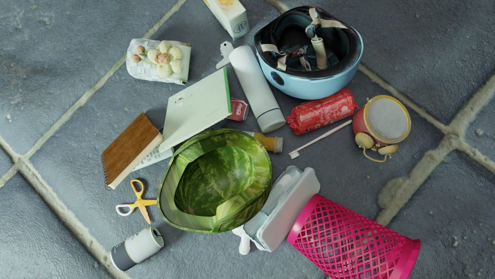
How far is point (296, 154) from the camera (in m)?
0.883
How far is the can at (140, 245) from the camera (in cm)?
85.5
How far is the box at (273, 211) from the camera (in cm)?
80.2
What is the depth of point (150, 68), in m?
0.876
